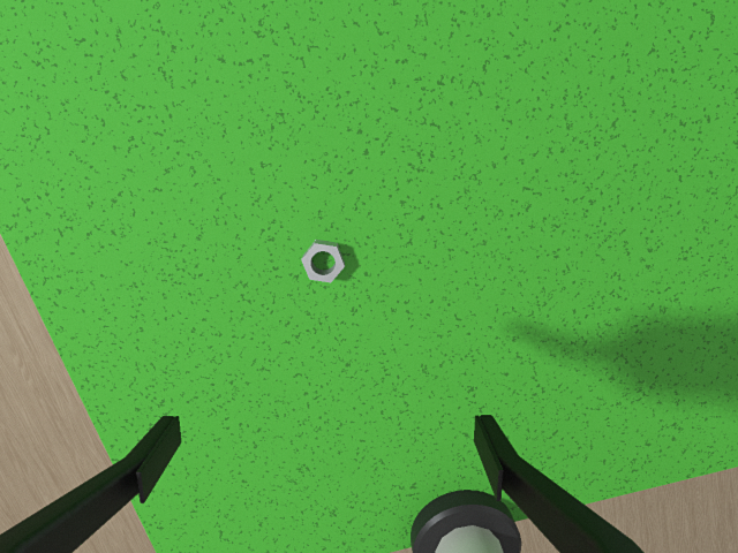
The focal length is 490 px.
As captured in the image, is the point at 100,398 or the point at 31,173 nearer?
the point at 31,173

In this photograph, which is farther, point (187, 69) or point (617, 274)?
point (617, 274)

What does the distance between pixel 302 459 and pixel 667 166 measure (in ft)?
1.13

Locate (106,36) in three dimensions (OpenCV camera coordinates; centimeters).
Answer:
(-16.1, -14.8, 30.3)

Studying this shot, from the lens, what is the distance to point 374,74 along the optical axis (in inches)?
12.43

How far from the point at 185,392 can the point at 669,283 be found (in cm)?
37.0

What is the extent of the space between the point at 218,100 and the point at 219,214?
74mm

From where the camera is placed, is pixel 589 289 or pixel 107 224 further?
pixel 589 289

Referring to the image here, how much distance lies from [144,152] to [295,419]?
8.70 inches

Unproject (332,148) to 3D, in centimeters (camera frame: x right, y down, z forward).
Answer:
(-2.4, -8.5, 32.7)

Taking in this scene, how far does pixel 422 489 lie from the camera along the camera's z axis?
40.6 cm

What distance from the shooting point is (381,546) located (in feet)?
1.38

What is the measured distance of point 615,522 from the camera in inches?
62.81

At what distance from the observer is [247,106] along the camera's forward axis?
1.043 ft

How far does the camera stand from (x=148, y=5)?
29.9 cm

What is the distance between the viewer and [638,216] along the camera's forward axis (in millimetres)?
350

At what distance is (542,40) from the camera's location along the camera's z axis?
315 millimetres
